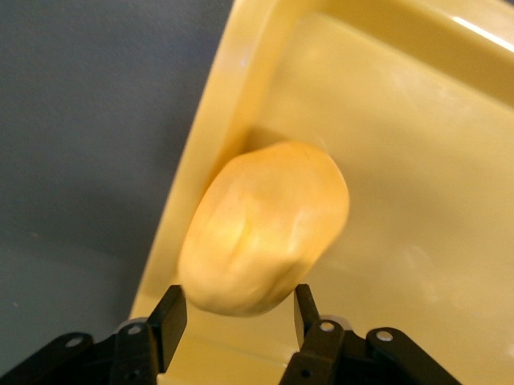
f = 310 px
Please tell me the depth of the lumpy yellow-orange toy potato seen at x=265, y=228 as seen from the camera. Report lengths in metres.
0.121 m
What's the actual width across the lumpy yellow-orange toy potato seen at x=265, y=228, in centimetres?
5.7 cm
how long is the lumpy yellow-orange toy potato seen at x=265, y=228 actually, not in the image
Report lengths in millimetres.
88 mm
